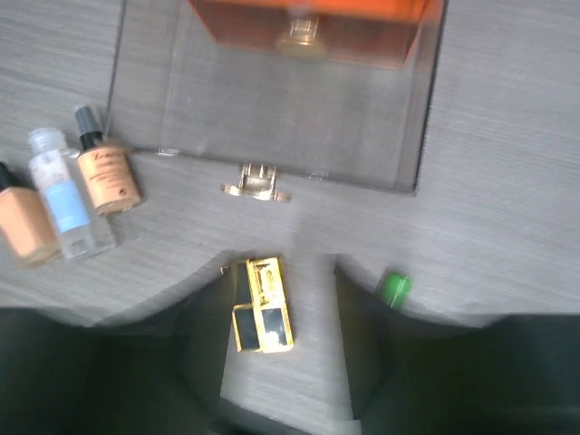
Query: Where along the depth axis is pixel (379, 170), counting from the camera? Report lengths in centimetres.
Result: About 29.6 centimetres.
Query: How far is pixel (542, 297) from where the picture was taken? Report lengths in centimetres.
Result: About 28.0 centimetres.
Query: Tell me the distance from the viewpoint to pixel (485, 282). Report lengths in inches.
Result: About 11.2 inches.
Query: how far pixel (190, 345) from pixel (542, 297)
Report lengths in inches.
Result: About 11.8 inches.
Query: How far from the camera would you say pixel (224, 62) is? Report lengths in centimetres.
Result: About 31.3 centimetres.
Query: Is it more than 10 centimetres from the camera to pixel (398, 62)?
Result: Yes.
